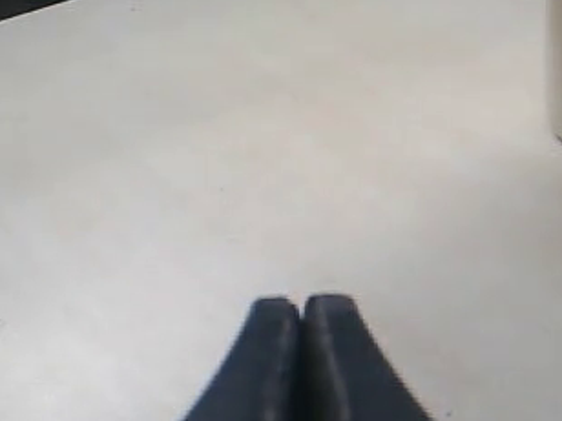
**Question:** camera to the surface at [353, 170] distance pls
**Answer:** Seen from the camera, the surface at [353, 170] lies at a depth of 67.5 cm.

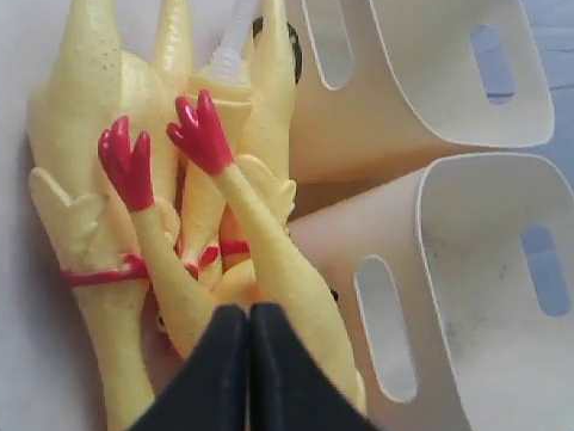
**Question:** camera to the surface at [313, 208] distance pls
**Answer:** Seen from the camera, the surface at [313, 208] lies at a depth of 47.6 cm.

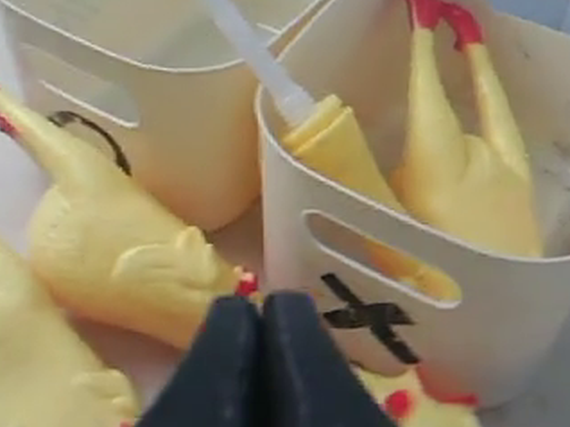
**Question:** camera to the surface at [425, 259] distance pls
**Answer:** Seen from the camera, the surface at [425, 259] lies at a depth of 38.7 cm.

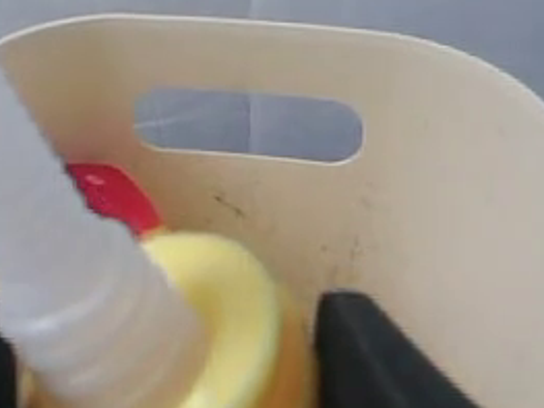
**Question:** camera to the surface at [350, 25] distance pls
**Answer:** Seen from the camera, the surface at [350, 25] lies at a depth of 47.7 cm.

